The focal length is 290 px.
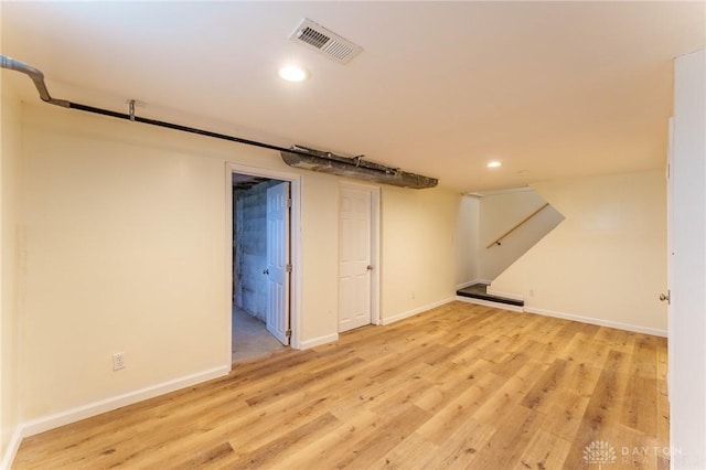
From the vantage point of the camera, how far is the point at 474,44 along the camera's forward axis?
55.4 inches

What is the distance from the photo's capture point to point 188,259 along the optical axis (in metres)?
2.64

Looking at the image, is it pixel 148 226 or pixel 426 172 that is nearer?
pixel 148 226

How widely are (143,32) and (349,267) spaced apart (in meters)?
3.36

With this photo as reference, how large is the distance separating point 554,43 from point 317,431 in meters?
2.73

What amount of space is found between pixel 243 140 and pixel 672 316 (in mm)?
3222

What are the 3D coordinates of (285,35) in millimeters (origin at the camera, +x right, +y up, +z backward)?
(-324, 950, -1363)

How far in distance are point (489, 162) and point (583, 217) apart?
2299 mm

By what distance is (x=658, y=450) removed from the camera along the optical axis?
1.89m

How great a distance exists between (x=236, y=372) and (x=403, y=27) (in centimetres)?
318

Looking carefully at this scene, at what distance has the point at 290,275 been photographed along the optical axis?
3.54 metres

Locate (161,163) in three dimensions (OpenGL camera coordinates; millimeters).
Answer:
(-1668, 620, -2490)

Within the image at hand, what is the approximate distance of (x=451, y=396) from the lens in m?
2.51

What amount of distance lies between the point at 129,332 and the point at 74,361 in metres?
0.36

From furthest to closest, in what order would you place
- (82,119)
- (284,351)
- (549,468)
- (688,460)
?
(284,351), (82,119), (549,468), (688,460)

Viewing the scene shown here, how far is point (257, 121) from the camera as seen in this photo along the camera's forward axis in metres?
2.41

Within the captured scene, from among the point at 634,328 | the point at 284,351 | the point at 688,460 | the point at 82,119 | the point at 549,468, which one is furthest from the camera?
the point at 634,328

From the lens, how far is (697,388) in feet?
4.57

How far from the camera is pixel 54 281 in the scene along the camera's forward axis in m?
2.08

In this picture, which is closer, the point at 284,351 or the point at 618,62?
the point at 618,62

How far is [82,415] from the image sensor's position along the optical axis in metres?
2.16

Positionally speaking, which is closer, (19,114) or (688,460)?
(688,460)

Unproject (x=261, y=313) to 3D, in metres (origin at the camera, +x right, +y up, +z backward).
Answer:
(-1.47, -1.27, -4.61)
